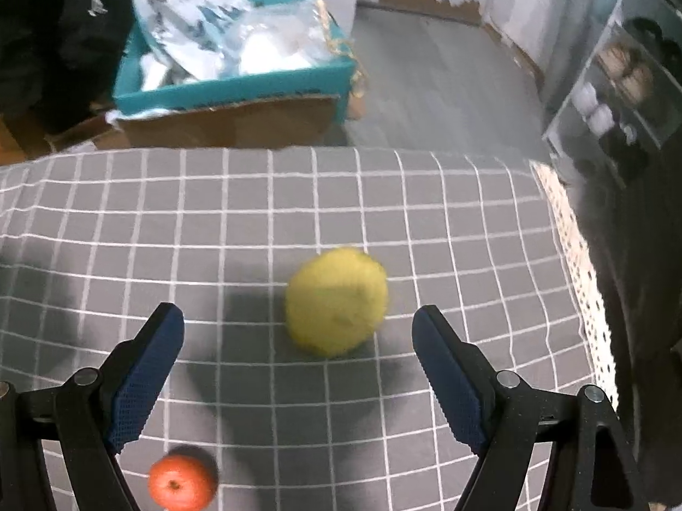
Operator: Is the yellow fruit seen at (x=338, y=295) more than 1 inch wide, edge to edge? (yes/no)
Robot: Yes
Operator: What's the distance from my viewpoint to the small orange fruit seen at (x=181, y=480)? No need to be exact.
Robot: 6 inches
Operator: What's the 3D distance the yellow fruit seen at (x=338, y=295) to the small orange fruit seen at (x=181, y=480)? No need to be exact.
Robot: 6 inches
